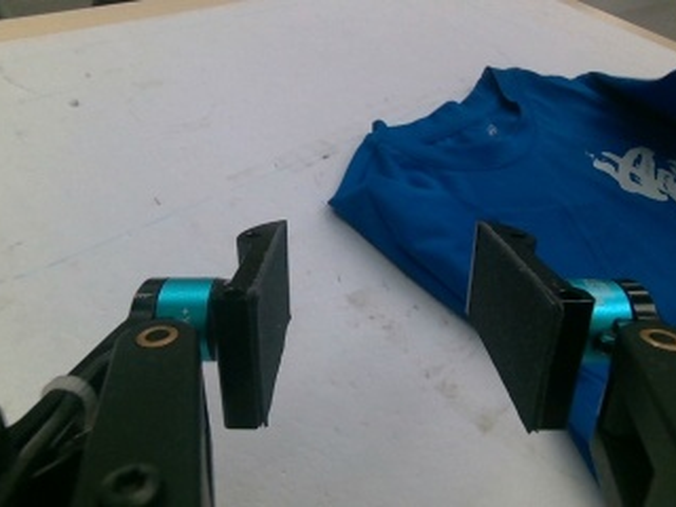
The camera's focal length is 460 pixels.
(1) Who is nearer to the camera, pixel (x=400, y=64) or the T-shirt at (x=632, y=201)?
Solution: The T-shirt at (x=632, y=201).
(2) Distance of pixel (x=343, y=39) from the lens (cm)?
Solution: 39.0 cm.
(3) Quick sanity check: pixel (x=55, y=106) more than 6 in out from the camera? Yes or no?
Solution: Yes.
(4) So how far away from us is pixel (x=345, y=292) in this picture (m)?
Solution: 0.198 m.
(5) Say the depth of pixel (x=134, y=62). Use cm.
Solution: 30.9 cm.
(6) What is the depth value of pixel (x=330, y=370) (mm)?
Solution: 172 mm.
